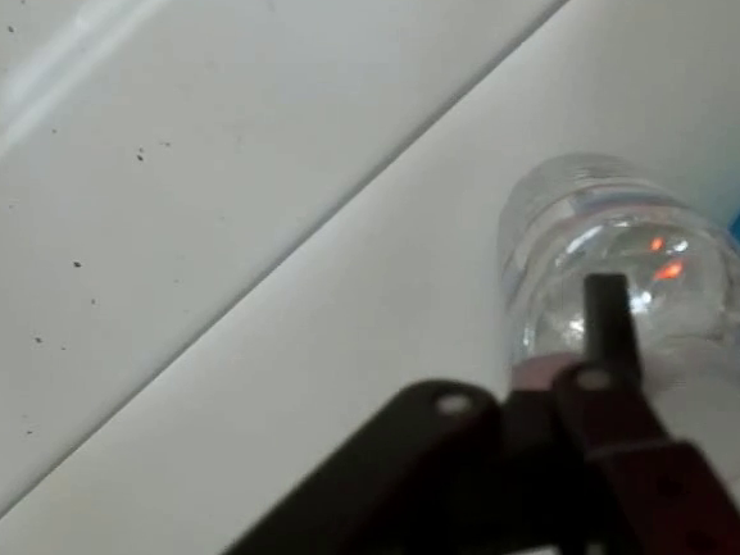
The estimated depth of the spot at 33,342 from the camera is 390 millimetres.
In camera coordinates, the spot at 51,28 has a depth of 389 millimetres.
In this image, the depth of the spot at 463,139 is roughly 352 millimetres.
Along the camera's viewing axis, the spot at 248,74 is 362 millimetres out.
